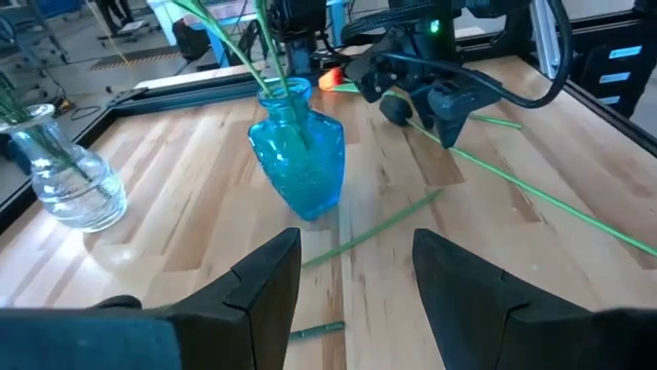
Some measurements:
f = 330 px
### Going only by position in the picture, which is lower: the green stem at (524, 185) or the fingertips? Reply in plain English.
In the picture, the fingertips appear lower than the green stem at (524, 185).

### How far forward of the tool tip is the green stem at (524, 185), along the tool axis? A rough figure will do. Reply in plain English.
Only counting the approach direction, the green stem at (524, 185) is forward of the fingertip plane by 0.21 meters.

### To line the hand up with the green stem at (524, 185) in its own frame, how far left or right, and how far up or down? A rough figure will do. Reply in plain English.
The in-plane displacement from the gripper axis to the green stem at (524, 185) amounts to 0.18 meters right and 0.05 meters down.

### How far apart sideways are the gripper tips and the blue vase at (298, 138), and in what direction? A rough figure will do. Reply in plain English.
The lateral offset of the blue vase at (298, 138) from the gripper fingertips is 0.04 meters left.

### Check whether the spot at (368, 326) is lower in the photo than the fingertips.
Yes.

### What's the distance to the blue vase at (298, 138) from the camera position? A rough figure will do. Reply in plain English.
The depth at the blue vase at (298, 138) is 0.28 meters.

